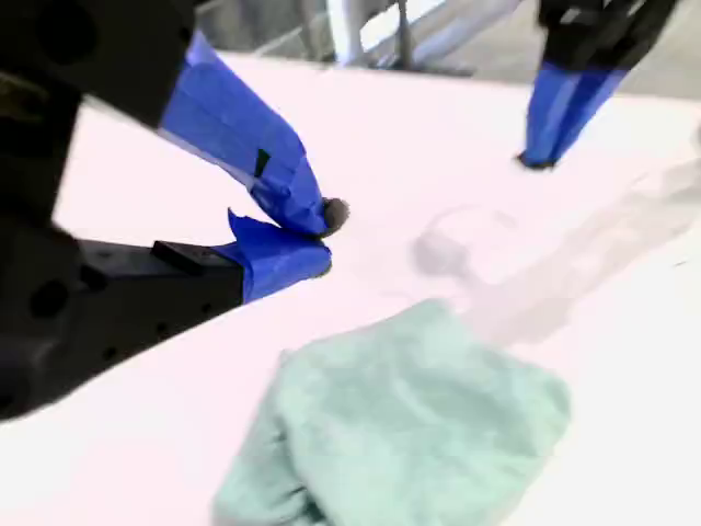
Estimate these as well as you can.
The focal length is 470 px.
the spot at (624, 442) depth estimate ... 22 centimetres
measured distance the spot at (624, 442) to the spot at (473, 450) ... 7 centimetres
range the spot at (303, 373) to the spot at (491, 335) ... 11 centimetres
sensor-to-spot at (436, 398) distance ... 25 centimetres
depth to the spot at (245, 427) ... 27 centimetres
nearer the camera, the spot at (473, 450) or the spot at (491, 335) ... The spot at (473, 450)
